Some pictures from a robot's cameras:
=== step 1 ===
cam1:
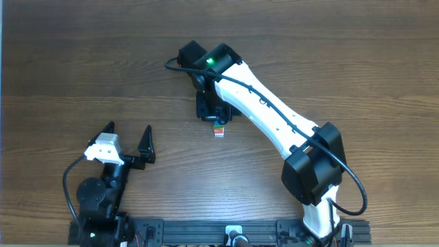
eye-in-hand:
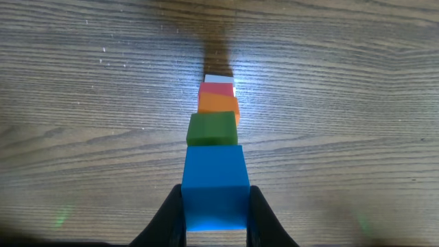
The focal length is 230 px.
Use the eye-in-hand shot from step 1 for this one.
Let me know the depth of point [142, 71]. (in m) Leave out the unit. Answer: 0.202
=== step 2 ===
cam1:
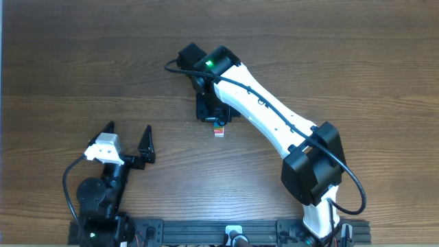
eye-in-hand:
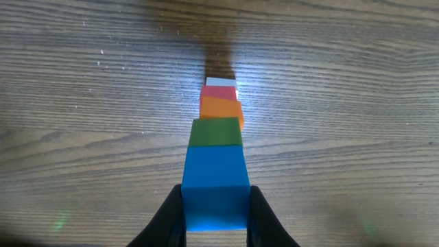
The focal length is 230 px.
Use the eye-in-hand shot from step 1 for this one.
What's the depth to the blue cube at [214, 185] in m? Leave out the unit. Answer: 0.084
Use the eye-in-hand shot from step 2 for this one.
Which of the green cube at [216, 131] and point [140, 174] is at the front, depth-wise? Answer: green cube at [216, 131]
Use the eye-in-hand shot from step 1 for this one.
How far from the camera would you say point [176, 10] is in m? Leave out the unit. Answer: 0.178
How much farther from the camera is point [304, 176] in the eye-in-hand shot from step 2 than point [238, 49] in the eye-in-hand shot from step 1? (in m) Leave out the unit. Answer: 0.063
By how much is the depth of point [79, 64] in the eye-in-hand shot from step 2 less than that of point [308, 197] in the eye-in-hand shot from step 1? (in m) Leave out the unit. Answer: 0.094
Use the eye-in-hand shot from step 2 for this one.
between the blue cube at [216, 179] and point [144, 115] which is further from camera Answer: point [144, 115]
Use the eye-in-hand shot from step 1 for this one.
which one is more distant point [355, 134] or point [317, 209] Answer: point [317, 209]
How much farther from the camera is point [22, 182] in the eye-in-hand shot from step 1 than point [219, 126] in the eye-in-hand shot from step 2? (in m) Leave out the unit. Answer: 0.153
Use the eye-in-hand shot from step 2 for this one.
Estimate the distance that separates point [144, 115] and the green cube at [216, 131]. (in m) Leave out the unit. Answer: 0.126
